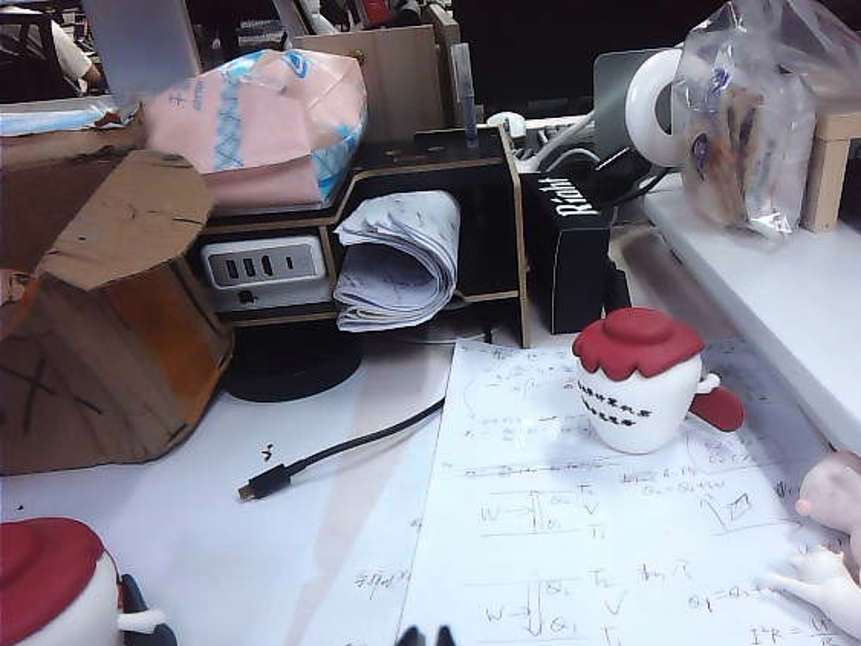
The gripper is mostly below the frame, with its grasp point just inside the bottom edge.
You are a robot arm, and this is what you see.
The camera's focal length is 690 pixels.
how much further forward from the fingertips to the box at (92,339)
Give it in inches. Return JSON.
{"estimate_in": 9.4}
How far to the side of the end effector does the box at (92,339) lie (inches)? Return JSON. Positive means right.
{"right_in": -7.8}
